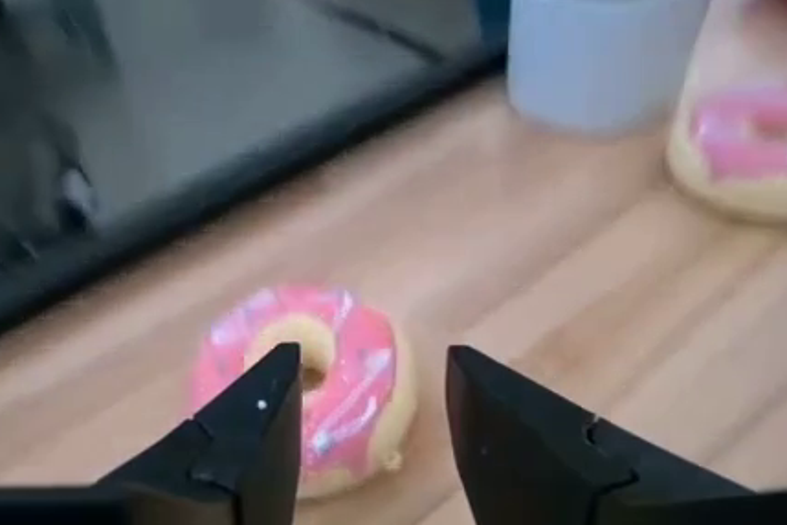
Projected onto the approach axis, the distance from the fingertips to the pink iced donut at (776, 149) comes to 6in.
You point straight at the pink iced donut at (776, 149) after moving 7in right and 1in up.
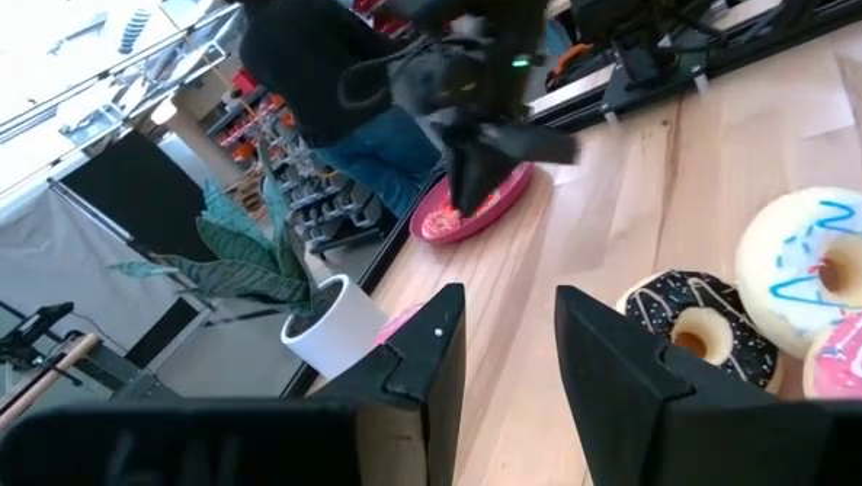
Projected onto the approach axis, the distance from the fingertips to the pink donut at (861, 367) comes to 2in.
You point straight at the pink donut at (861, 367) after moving 5in right and 2in down.
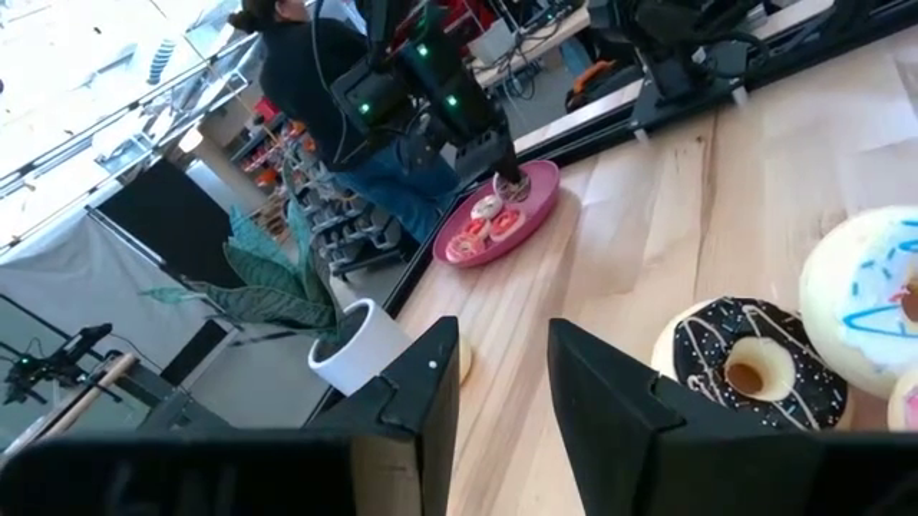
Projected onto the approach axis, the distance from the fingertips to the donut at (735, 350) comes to 4in.
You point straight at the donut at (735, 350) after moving 5in right and 2in down.
